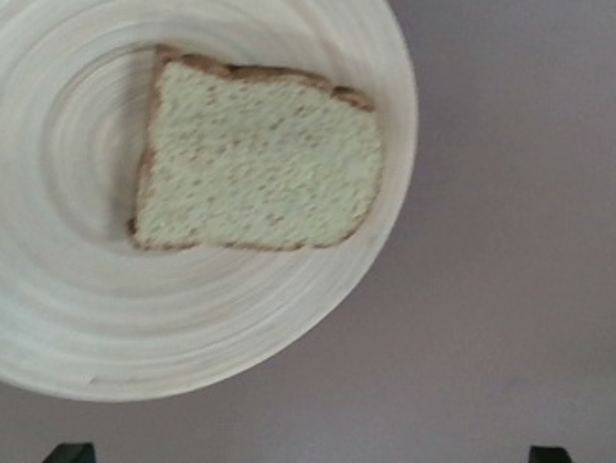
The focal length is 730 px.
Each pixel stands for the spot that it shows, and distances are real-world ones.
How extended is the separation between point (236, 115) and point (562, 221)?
0.331 meters

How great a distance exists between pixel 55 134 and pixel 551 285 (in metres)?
0.443

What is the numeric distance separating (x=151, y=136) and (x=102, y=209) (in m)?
0.060

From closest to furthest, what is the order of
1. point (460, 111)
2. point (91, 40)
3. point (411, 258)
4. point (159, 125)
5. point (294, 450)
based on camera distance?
point (91, 40) < point (159, 125) < point (460, 111) < point (411, 258) < point (294, 450)

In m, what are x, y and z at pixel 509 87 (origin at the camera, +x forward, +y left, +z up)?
(0.523, -0.148, 0.105)

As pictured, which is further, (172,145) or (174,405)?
(174,405)

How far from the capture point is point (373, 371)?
2.000 feet

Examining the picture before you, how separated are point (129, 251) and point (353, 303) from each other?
0.617 ft

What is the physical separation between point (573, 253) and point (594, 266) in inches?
1.44

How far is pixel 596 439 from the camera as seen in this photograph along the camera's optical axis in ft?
2.689

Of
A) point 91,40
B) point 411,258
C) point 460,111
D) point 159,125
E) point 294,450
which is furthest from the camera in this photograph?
point 294,450

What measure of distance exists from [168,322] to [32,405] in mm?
111

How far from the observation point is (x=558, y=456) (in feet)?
0.469

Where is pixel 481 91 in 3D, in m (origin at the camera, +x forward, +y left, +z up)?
(0.515, -0.125, 0.101)

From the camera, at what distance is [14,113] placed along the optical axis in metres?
0.381

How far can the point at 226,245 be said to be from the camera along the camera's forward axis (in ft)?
1.481

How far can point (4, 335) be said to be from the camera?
42.6cm

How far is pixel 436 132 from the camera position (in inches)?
20.38

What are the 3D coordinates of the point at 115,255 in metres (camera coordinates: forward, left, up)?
(0.448, 0.115, -0.014)

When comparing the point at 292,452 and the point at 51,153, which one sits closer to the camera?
the point at 51,153

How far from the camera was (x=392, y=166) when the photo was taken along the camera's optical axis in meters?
0.462

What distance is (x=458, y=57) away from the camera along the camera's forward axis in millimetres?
493

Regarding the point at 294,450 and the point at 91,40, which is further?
the point at 294,450
